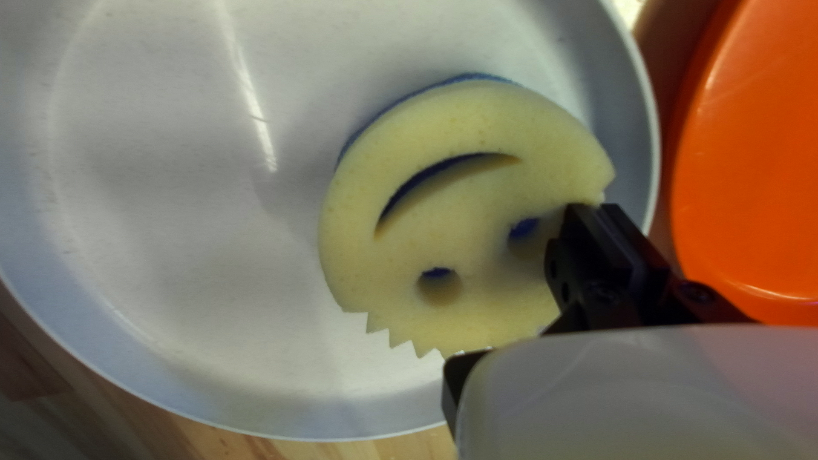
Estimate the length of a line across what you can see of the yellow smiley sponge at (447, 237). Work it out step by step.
Real span ≈ 9.7 cm
Edge pixels: (405, 340), (511, 82)
Span in pixels = √((511 - 405)² + (340 - 82)²) = 279 px
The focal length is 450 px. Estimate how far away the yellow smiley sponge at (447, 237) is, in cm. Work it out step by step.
Distance from the camera = focal length × real span / span in pixels = 450 × 9.7 / 279 = 15.6 cm
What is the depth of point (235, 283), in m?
0.208
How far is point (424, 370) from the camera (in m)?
0.254
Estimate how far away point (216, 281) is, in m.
0.207
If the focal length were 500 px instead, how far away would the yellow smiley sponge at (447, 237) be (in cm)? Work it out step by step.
Distance from the camera = focal length × real span / span in pixels = 500 × 9.7 / 279 = 17.4 cm
